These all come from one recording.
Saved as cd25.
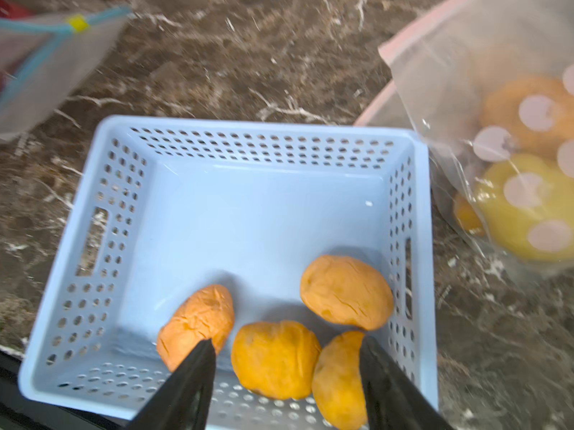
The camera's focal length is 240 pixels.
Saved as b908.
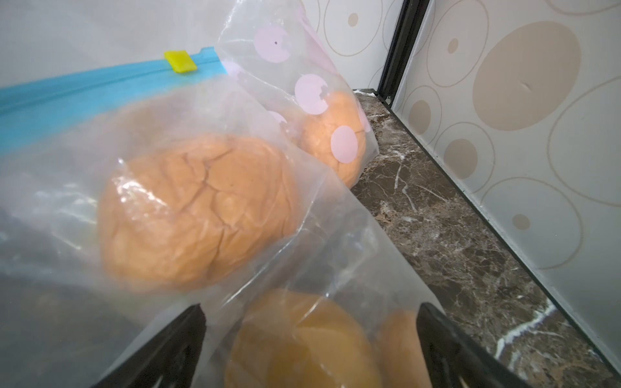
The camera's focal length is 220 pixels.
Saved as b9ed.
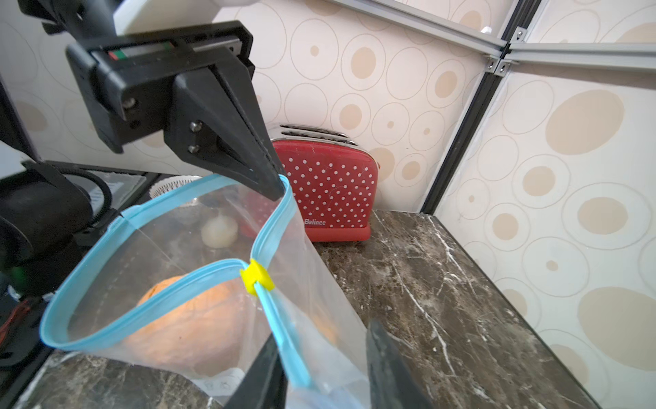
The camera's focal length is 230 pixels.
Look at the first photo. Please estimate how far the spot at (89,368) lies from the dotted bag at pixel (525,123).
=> 436 mm.
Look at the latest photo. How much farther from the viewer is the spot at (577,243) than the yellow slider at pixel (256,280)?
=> 310 mm.
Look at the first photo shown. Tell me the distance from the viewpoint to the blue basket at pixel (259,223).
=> 303 mm.
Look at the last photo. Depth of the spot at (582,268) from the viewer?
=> 396 mm.
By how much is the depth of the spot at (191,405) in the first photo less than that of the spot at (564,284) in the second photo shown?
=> 155 mm.
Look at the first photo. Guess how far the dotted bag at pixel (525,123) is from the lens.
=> 176 mm.
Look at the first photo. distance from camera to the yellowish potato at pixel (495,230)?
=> 200 mm.
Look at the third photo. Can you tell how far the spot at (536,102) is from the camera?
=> 484 mm.
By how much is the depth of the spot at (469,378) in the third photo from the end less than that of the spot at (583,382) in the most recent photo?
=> 132 mm.
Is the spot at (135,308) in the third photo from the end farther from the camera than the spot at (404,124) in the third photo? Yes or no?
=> No.
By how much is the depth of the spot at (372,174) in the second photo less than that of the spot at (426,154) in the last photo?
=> 400 mm.
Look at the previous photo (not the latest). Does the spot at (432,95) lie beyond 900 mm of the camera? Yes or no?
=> No.
